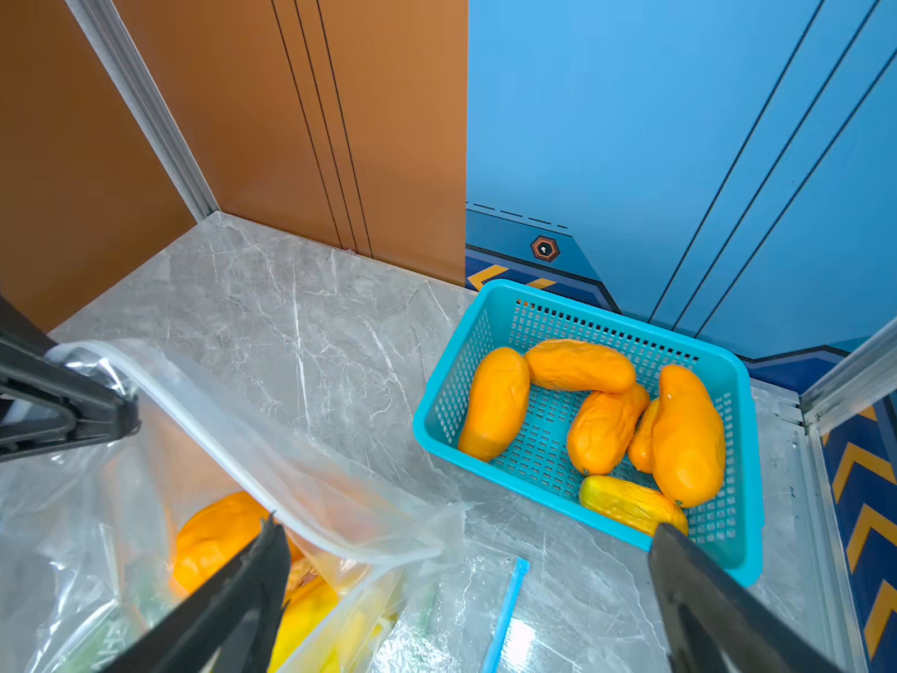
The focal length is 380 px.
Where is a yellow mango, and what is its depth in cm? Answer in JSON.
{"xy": [568, 365], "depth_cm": 49.9}
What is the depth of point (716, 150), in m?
0.421
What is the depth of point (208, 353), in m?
0.593
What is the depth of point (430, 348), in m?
0.607
